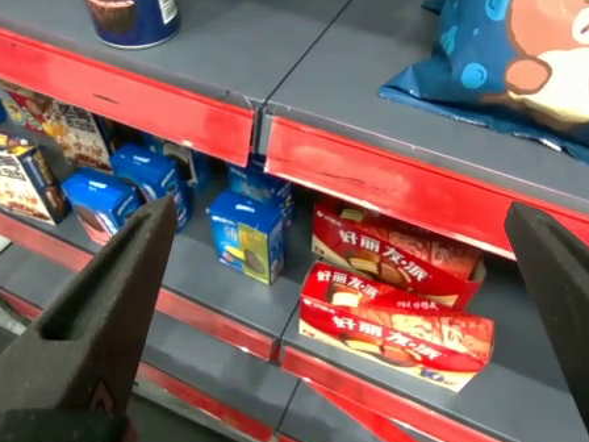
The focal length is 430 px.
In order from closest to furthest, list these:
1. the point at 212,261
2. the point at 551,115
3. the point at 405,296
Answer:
1. the point at 551,115
2. the point at 405,296
3. the point at 212,261

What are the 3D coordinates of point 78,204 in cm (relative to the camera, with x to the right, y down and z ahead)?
(-30.8, -2.4, 63.0)

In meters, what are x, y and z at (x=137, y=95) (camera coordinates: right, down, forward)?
(-0.119, -0.096, 0.334)

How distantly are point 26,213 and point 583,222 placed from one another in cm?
78.2

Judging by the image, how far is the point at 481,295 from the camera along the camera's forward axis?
64.6 cm

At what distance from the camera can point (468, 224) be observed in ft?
0.885

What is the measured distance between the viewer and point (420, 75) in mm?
288

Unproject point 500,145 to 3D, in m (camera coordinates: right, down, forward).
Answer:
(0.133, -0.049, 0.272)

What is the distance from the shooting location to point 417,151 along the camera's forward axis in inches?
10.71

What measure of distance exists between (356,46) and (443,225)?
166mm

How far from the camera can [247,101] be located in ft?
1.008

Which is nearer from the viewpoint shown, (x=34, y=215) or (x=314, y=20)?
(x=314, y=20)

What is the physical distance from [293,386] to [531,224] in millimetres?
819

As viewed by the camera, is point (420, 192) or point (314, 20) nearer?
point (420, 192)

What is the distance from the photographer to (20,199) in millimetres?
703

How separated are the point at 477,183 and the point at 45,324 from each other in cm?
24.5

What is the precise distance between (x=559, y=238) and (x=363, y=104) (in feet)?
0.714

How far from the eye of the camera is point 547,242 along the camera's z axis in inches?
3.87

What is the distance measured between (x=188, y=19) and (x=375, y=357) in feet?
1.519

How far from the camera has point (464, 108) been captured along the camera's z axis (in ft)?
0.936

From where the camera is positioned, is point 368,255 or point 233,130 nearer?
point 233,130

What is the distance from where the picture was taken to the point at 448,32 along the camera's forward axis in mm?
263

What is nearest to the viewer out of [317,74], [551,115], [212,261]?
[551,115]
